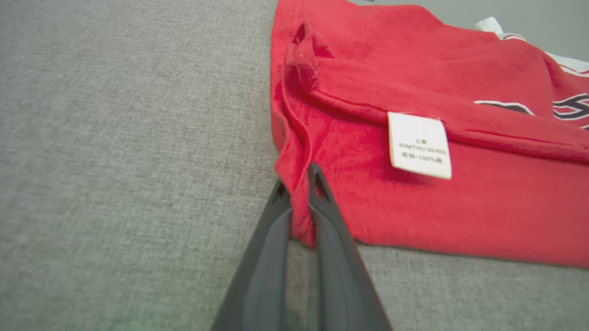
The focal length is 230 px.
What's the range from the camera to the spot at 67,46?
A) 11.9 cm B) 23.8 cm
A)

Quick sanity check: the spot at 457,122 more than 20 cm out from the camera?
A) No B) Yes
A)

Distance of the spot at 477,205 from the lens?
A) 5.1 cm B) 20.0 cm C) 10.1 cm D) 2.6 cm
C)

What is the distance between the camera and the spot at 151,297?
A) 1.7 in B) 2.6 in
B)

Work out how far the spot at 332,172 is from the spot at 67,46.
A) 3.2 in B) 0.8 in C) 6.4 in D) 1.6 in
C)

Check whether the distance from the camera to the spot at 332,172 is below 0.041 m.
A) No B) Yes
A)

